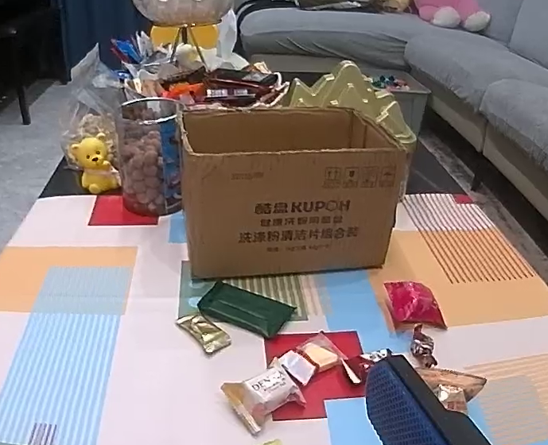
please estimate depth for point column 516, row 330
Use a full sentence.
The distance from the camera to point column 516, row 330 comes out to 501 millimetres.
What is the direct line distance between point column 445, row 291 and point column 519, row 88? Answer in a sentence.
The straight-line distance between point column 445, row 291 and point column 519, row 88 is 1093 millimetres.
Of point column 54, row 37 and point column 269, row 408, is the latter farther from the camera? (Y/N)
N
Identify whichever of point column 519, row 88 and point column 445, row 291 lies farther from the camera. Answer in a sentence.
In this photo, of point column 519, row 88 and point column 445, row 291, the more distant one is point column 519, row 88.
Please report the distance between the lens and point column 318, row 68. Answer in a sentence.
The z-distance from the camera to point column 318, row 68 is 2145 millimetres.
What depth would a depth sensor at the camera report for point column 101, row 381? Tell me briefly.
The depth at point column 101, row 381 is 408 millimetres.
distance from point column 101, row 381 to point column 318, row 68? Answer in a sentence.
Point column 318, row 68 lies at a distance from point column 101, row 381 of about 1963 millimetres.
